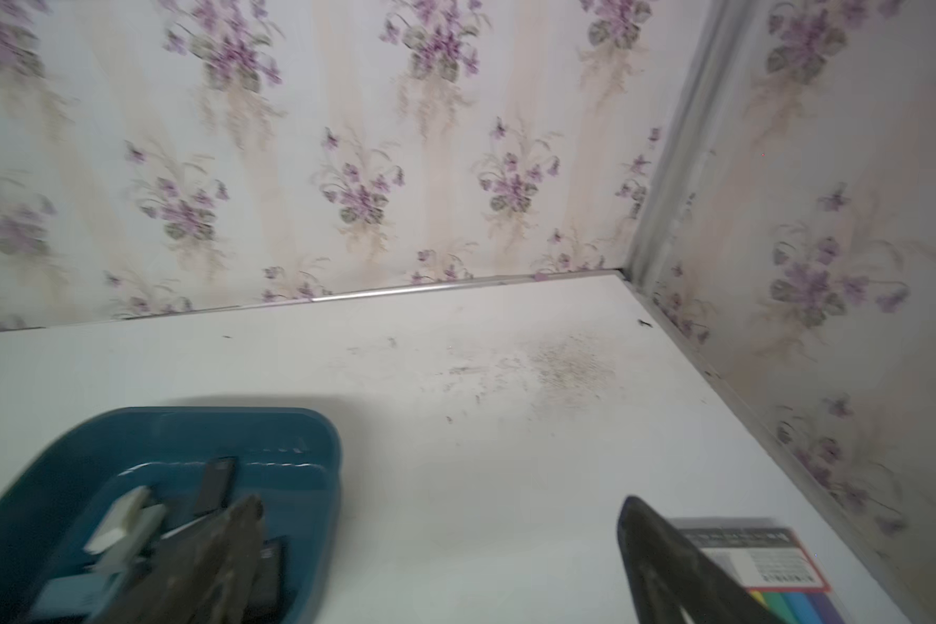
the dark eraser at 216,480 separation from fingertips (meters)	0.309
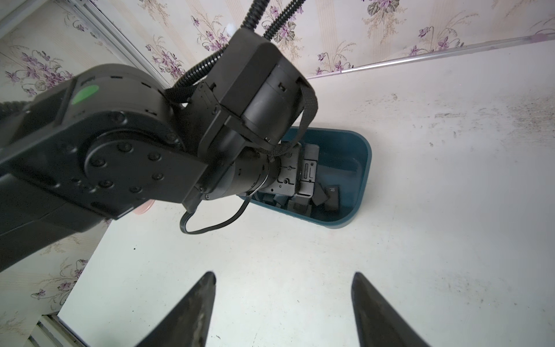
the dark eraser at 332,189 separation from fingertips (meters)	0.286
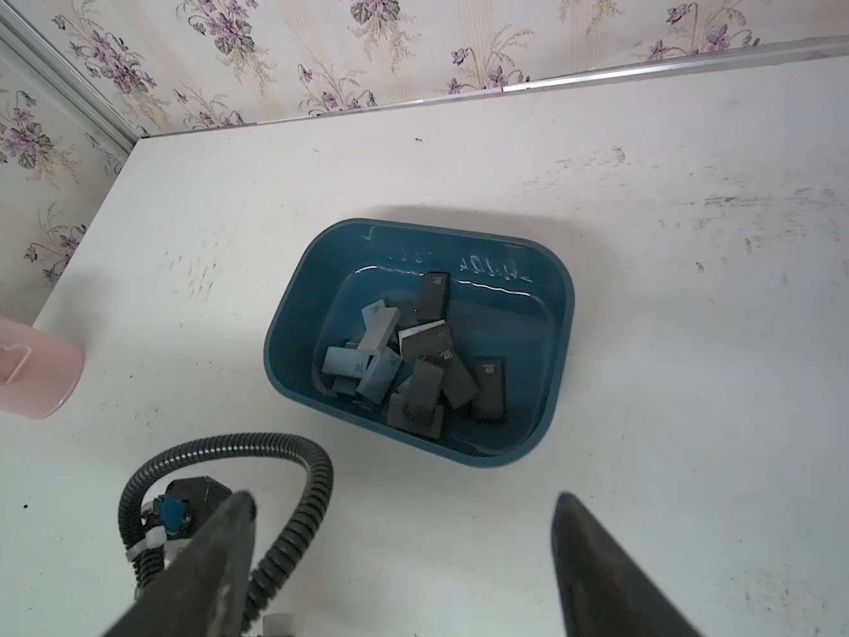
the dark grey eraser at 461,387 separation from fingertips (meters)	0.261
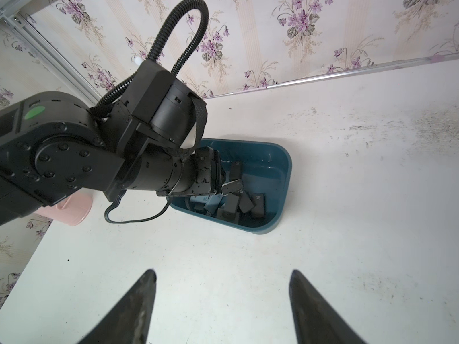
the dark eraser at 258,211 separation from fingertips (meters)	0.287
